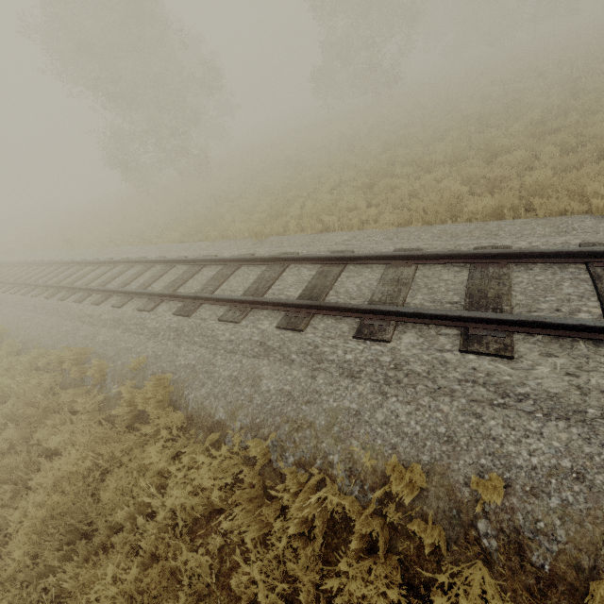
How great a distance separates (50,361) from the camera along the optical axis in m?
6.65

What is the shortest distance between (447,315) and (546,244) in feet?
8.08

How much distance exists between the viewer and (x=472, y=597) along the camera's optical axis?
220 centimetres

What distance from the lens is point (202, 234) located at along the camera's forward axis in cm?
1213

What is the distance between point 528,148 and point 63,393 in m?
13.5

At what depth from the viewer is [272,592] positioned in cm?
297

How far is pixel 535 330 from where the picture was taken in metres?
3.54

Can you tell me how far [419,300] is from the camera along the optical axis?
183 inches

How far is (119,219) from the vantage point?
2034 cm

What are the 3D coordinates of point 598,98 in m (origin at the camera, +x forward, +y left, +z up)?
(10.51, -10.33, 7.08)

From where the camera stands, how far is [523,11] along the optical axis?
32531 millimetres

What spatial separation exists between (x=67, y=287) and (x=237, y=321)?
7.62 metres

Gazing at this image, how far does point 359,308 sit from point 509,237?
11.0 ft

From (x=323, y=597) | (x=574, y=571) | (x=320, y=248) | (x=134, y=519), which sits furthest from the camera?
(x=320, y=248)

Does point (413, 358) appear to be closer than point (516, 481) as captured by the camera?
No

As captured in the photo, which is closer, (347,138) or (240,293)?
(240,293)

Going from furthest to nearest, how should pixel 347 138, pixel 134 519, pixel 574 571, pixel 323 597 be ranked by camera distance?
1. pixel 347 138
2. pixel 134 519
3. pixel 323 597
4. pixel 574 571

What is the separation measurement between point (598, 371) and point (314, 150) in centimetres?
1944

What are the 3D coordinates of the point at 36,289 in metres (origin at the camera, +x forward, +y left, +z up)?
(11.31, 9.95, 0.48)

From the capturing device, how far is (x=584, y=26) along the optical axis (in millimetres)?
29031

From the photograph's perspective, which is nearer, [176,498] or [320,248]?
[176,498]

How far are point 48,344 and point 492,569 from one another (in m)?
9.61
